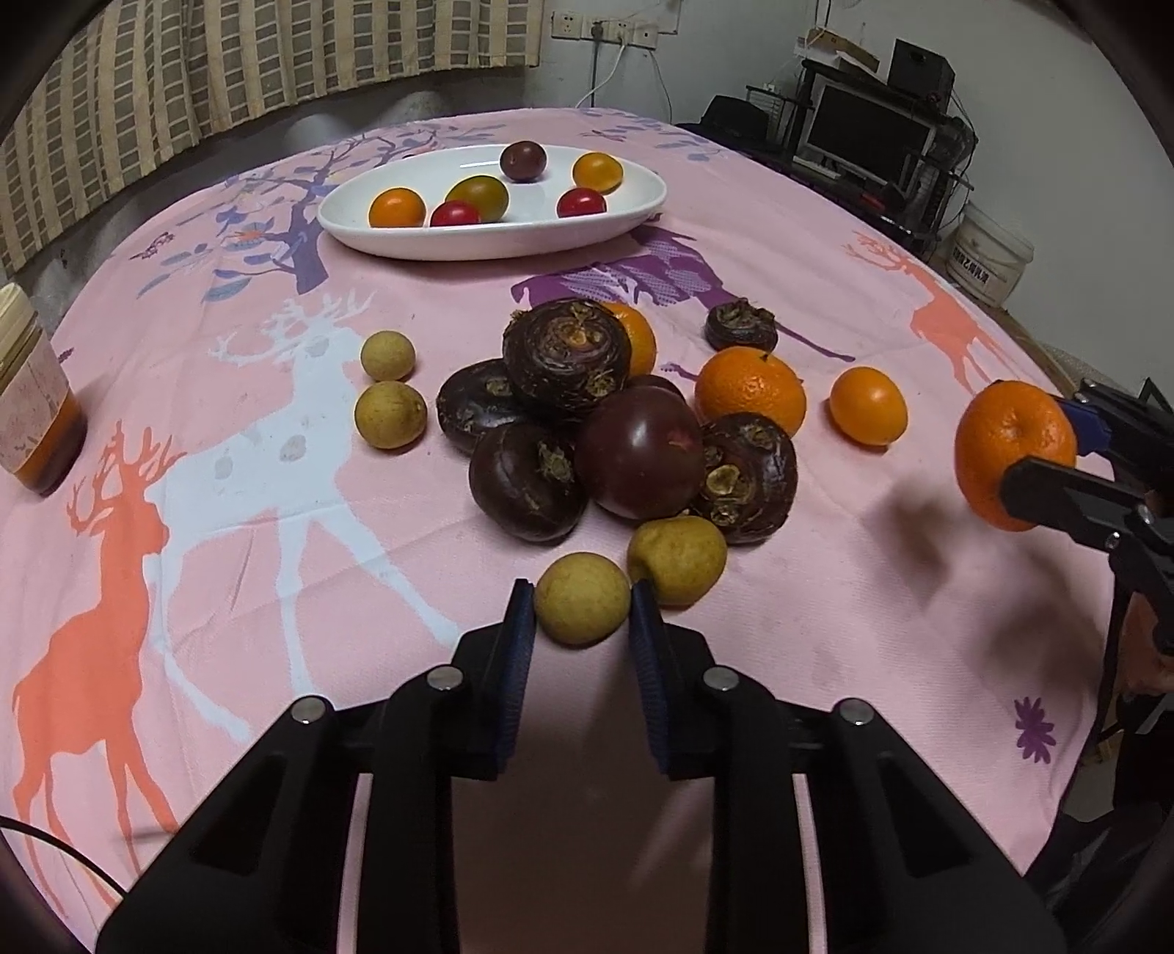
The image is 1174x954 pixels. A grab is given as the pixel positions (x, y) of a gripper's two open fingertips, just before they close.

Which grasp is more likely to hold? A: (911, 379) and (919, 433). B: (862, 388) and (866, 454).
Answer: B

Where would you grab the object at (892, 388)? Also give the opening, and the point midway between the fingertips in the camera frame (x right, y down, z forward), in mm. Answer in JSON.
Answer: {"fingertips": [[837, 367], [886, 477]], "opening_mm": 69, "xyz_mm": [129, -31, 178]}

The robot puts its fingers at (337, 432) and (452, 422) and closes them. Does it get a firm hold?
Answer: No

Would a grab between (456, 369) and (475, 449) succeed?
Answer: No

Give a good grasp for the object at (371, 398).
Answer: [[370, 489], [401, 373]]

